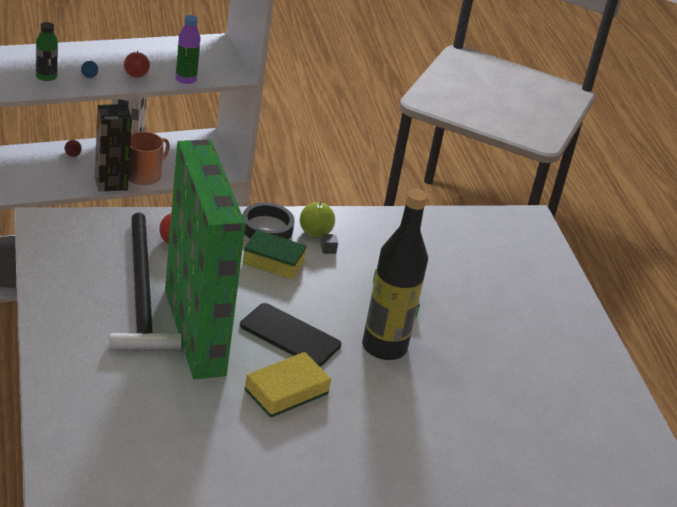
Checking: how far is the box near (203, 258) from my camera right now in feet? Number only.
6.4
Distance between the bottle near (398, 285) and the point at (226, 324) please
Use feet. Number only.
0.9
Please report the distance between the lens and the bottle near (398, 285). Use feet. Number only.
6.9
